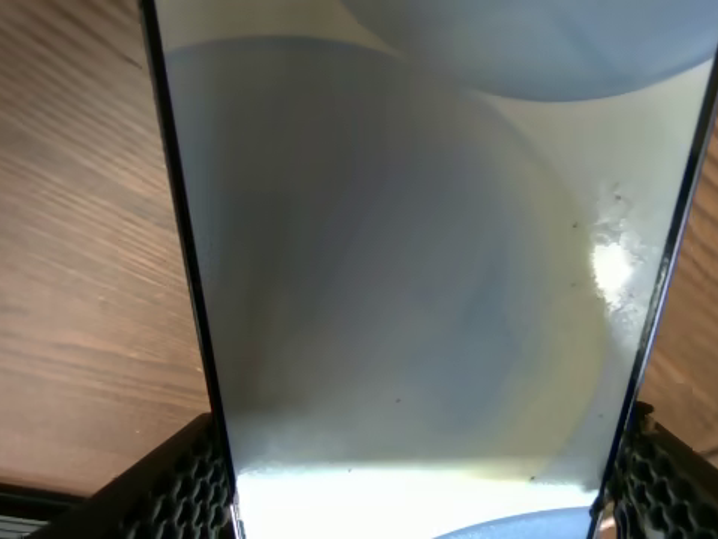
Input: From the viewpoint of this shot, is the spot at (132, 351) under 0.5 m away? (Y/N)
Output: Y
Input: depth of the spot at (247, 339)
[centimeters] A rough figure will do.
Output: Approx. 8 cm
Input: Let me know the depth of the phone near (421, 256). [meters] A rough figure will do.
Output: Approx. 0.07 m
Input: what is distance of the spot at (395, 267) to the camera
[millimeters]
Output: Approx. 72 mm
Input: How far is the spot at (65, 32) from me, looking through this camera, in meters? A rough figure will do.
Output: Approx. 0.14 m
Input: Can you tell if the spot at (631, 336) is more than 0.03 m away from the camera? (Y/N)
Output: Y
